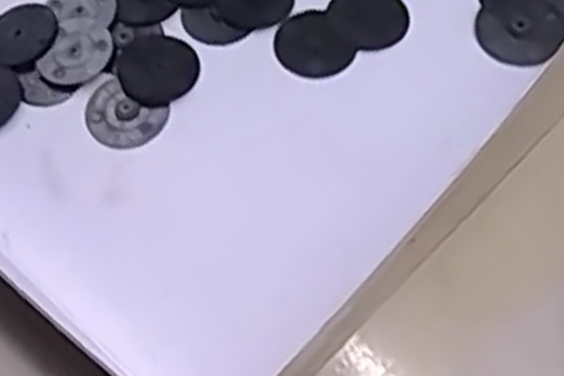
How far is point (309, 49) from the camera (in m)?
0.283
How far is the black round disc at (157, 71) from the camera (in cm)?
28.6
